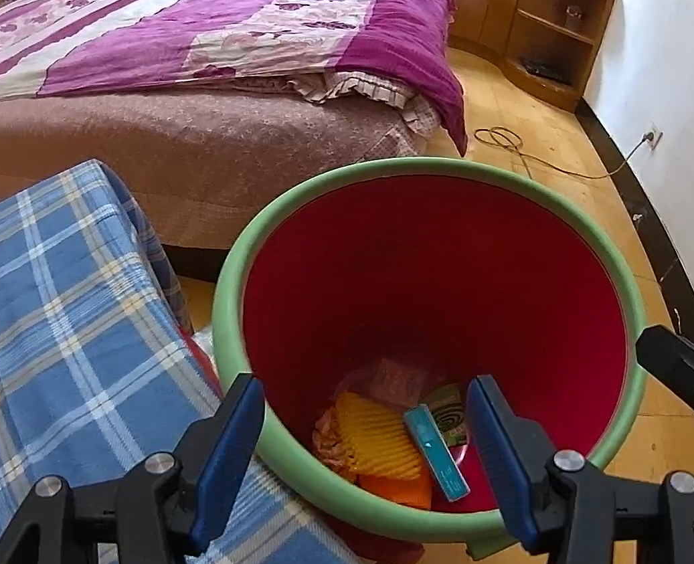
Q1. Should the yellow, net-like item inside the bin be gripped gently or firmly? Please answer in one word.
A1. Gently.

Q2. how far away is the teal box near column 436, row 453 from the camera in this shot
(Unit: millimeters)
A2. approximately 307mm

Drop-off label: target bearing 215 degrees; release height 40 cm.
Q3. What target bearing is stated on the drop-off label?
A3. The stated target bearing is 215 degrees.

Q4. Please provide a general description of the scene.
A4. The photo shows a bedroom viewed from above a round waste bin with a green rim and several discarded items inside. A plaid cloth covers a surface on the left, and a bed with patterned bedding stands behind it. Black gripper fingers are visible along the lower edge, and a cable lies on the floor near the white wall.

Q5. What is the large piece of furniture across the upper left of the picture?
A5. A bed.

